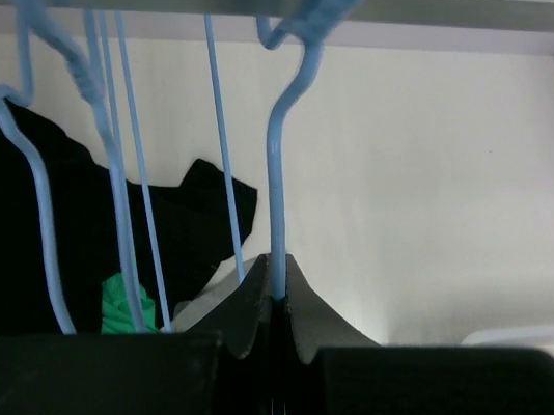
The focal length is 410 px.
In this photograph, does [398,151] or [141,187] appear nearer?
[141,187]

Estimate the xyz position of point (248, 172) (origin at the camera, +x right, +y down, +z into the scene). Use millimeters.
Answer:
(-40, -48, 568)

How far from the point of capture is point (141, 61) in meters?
0.577

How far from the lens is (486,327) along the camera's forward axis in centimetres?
57.9

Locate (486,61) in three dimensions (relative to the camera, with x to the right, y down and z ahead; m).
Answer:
(0.355, -0.248, 0.687)

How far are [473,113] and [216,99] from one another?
41.5cm

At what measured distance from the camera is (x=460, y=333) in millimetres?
569

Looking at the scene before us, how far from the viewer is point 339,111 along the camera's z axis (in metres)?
0.616

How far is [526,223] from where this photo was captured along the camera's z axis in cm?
63.1

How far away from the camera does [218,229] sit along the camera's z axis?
1.676 feet

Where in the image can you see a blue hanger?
[276,190]

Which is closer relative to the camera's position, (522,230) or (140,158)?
(140,158)

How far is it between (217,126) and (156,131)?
85 mm

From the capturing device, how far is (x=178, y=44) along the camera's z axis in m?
0.593

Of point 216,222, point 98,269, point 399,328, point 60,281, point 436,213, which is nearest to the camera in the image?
point 60,281

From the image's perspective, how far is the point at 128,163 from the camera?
21.23 inches

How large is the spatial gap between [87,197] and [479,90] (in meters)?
0.621

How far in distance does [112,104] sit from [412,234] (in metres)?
0.455
